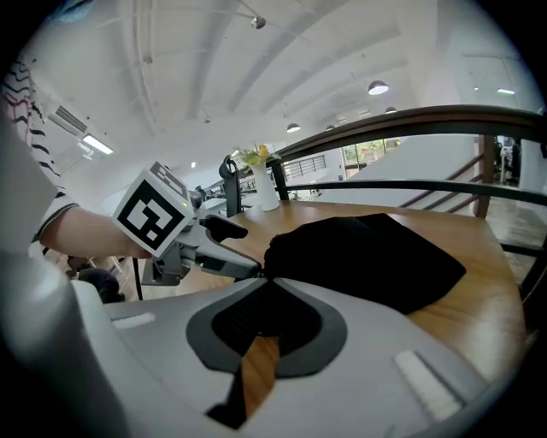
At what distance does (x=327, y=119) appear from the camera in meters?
4.872

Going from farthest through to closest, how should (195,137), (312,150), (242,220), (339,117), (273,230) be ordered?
(339,117)
(195,137)
(242,220)
(312,150)
(273,230)

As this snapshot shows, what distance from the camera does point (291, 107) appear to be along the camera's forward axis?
4.146m

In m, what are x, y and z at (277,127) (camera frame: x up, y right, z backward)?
(3.605, 0.266, -4.672)

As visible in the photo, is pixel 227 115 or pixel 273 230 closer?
pixel 273 230

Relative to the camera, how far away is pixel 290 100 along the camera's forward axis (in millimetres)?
3755

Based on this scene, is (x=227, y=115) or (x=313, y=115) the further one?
(x=313, y=115)

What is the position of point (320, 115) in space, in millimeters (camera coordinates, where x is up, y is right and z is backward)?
(4393, 2150, -4625)

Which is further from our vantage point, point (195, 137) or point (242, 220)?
point (195, 137)

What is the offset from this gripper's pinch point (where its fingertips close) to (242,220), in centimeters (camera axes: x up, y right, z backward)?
(3.0, -13.8, -54.2)

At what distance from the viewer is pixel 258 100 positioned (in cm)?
354.7

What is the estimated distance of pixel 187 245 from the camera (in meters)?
0.127

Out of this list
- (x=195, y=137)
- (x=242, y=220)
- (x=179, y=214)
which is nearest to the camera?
(x=179, y=214)

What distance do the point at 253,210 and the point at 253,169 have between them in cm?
24.5

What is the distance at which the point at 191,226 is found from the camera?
5.74 inches

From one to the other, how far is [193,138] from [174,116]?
92.8 cm

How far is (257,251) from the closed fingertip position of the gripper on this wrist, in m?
0.249

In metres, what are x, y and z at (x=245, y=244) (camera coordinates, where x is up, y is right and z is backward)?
(-0.093, -0.082, -0.411)

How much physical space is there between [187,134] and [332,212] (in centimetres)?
493.9

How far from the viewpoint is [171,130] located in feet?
10.055

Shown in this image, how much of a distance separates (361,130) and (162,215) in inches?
21.61

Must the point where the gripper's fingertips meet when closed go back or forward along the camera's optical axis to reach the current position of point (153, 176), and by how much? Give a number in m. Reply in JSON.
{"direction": "back", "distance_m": 0.021}

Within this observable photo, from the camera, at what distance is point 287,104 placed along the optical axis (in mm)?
3970

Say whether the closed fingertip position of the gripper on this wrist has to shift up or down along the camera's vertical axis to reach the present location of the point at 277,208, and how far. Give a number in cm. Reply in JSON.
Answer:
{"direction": "up", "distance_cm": 9.1}

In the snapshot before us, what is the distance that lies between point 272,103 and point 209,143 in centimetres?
265.2

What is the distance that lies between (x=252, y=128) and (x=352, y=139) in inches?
198.89

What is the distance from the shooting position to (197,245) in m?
0.132
